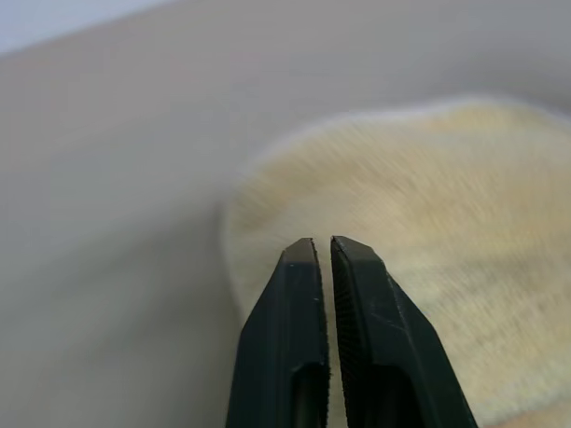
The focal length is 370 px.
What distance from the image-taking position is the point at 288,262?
0.251 feet

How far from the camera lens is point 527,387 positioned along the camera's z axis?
9.0 cm

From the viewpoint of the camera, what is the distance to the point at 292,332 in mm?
62

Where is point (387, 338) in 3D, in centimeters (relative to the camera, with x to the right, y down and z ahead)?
(1.7, 2.1, 6.1)

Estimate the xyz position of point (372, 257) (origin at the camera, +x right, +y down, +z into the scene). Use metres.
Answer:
(0.019, 0.009, 0.078)

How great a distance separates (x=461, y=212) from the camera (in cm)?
11.1

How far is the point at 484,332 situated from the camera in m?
0.094

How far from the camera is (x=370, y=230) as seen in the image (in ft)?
0.361

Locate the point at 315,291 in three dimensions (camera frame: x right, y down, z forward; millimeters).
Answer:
(6, 15, 70)

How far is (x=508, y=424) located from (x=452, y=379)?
0.048m

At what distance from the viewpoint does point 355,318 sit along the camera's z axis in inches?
2.60

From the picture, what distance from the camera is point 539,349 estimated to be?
93mm

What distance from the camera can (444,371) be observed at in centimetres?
5.9
